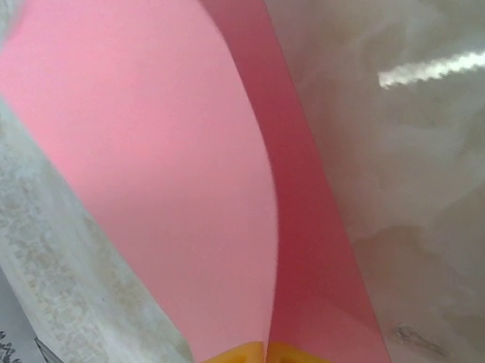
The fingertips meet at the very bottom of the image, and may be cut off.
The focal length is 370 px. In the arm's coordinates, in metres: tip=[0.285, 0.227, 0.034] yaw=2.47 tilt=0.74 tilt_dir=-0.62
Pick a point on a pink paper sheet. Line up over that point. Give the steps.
Pink paper sheet: pixel (119, 80)
Spot straight below the gripper: (319, 312)
Error right in the picture ≈ -0.087 m
Error up in the picture ≈ 0.058 m
Picture right, in the arm's axes = (cos(yaw), sin(yaw)) = (cos(2.47), sin(2.47)) = (-0.783, 0.622)
Picture up, in the arm's axes = (-sin(yaw), cos(yaw)) = (-0.622, -0.783)
Move = error right × picture right + error up × picture up = -0.087 × (-0.783, 0.622) + 0.058 × (-0.622, -0.783) = (0.032, -0.100) m
New position = tip + move = (0.285, 0.227) + (0.032, -0.100) = (0.317, 0.127) m
Length of the move = √(0.032² + (-0.100)²) = 0.105 m
Already lined up (within 0.02 m)? 0.105 ≥ 0.02, so no
